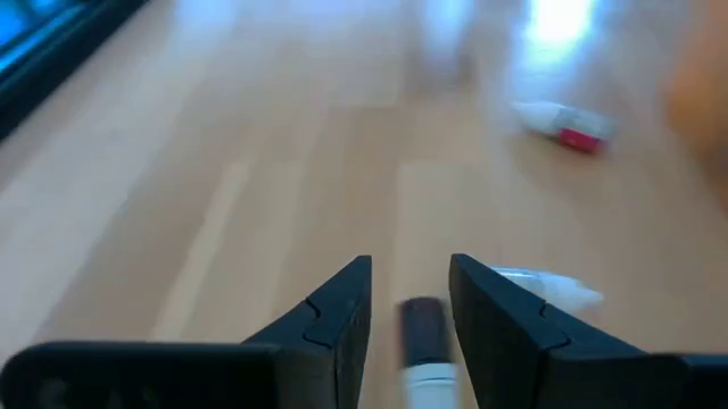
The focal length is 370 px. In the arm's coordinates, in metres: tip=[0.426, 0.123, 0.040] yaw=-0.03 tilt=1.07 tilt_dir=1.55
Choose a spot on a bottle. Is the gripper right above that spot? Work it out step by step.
Bottle: pixel (423, 342)
Going straight down, the gripper lands at: (398, 318)
Offset right in the image ≈ 0.007 m
Offset up in the image ≈ -0.010 m
Image right, in the arm's axes = (cos(yaw), sin(yaw)) = (cos(-0.03), sin(-0.03)) = (1.000, -0.030)
Image up, in the arm's axes = (-sin(yaw), cos(yaw)) = (0.030, 1.000)
Move = offset right · image right + offset up · image up = 0.007 · (1.000, -0.030) + (-0.010) · (0.030, 1.000) = (0.007, -0.010) m
New position = tip + move = (0.426, 0.123) + (0.007, -0.010) = (0.433, 0.113) m
Distance to move = √(0.007² + (-0.010)²) = 0.012 m
Lined up (within 0.02 m)? 0.012 < 0.02, so yes
